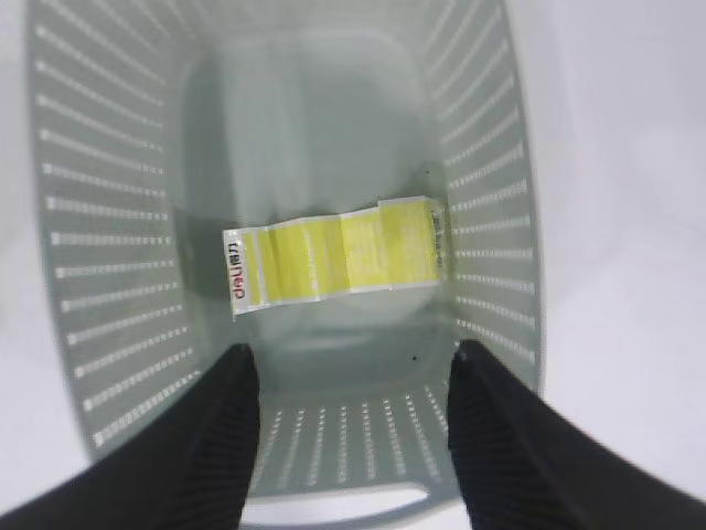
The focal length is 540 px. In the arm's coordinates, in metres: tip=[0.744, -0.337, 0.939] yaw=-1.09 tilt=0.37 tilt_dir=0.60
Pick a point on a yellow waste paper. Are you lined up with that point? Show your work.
Yellow waste paper: at (337, 261)
Where the gripper would land: (357, 281)
Gap right in the picture ~ -0.010 m
Gap up in the picture ~ 0.010 m
Picture right, in the arm's axes = (cos(yaw), sin(yaw)) = (cos(-1.09), sin(-1.09)) = (0.462, -0.887)
Picture up, in the arm's axes = (-sin(yaw), cos(yaw)) = (0.887, 0.462)
Move = gap right * picture right + gap up * picture up = -0.010 * (0.462, -0.887) + 0.010 * (0.887, 0.462) = (0.004, 0.013) m
Target = tip + move = (0.744, -0.337) + (0.004, 0.013) = (0.748, -0.324) m
Distance to move = sqrt(0.004**2 + 0.013**2) = 0.014 m
Lined up (within 0.02 m)? 0.014 < 0.02, so yes
